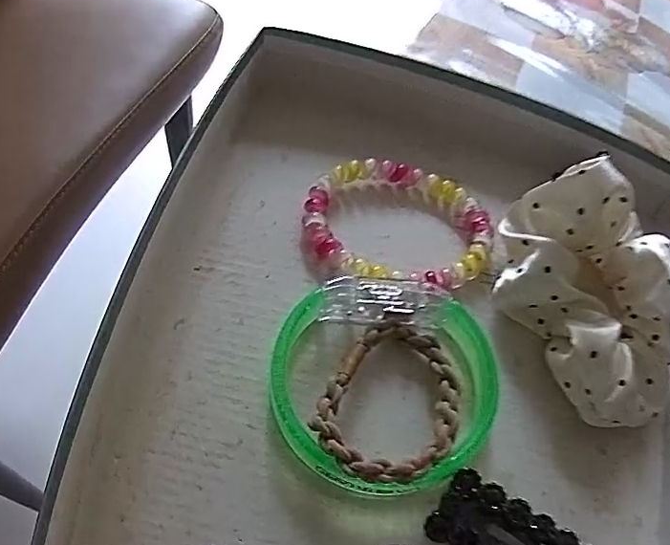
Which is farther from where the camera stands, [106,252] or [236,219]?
[106,252]

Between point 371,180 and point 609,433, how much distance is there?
139mm

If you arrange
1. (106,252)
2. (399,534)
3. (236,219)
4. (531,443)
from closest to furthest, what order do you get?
(399,534) → (531,443) → (236,219) → (106,252)

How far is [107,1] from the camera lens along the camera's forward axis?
501 millimetres

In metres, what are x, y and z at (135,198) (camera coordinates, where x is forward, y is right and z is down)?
(0.920, -0.322, -0.132)

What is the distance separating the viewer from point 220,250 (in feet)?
0.72

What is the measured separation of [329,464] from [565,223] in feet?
0.39

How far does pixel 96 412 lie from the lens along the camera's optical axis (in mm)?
162

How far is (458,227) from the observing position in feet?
0.78

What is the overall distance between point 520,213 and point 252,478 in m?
0.14

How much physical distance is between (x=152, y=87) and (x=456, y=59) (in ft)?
0.86

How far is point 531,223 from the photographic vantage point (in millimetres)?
212

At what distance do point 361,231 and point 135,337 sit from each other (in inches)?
3.74

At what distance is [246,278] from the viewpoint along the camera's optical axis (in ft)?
0.70

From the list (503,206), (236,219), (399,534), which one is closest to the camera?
(399,534)

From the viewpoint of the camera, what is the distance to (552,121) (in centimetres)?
25.0

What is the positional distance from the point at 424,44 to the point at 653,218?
153 mm

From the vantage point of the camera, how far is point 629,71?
34.3 centimetres

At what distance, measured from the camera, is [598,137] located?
0.816 feet

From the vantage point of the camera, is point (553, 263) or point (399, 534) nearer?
point (399, 534)

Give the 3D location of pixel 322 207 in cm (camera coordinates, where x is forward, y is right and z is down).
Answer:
(22.7, -0.5, -2.5)

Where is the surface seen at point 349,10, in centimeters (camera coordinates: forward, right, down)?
(128.4, 1.8, -61.7)

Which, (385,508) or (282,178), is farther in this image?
(282,178)
